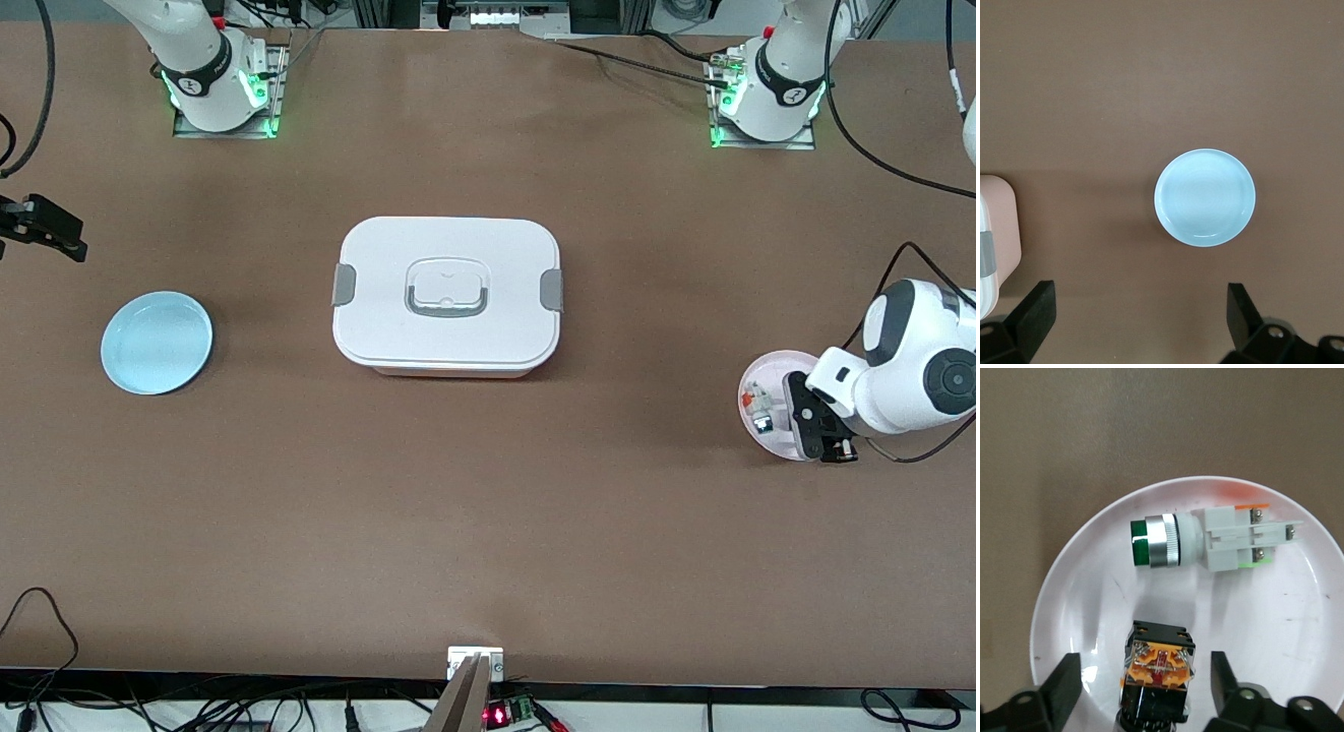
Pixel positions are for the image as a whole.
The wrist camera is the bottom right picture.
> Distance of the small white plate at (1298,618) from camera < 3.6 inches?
Nope.
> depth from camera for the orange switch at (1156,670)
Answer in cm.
14.9 centimeters.
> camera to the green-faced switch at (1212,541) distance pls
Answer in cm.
13.7 centimeters.
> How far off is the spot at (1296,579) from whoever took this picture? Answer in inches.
7.0 inches.
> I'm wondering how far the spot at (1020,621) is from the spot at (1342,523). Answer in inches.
7.9 inches.
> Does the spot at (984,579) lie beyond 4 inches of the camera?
Yep.
